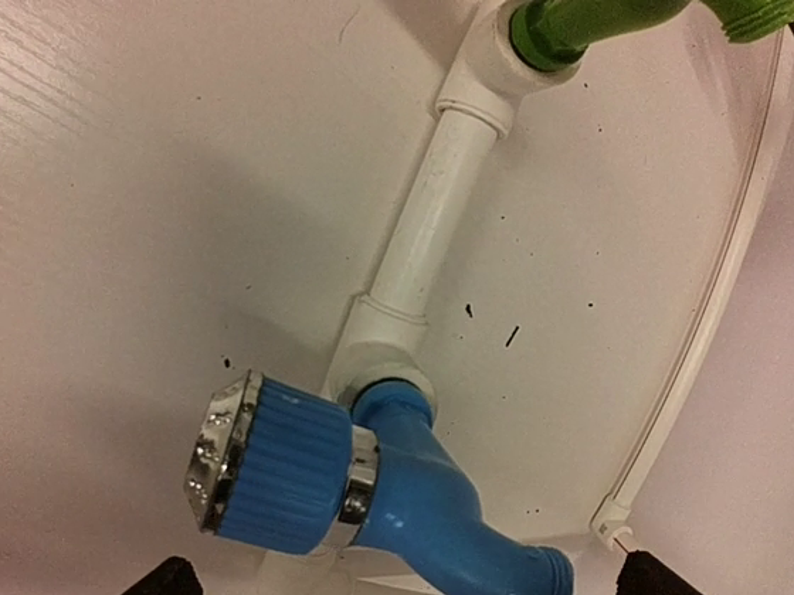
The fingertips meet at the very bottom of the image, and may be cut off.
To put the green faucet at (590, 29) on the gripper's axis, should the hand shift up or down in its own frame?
The gripper should go up.
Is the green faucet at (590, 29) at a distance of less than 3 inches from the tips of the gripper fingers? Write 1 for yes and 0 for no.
0
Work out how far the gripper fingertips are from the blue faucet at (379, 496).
About 2 centimeters straight-line.
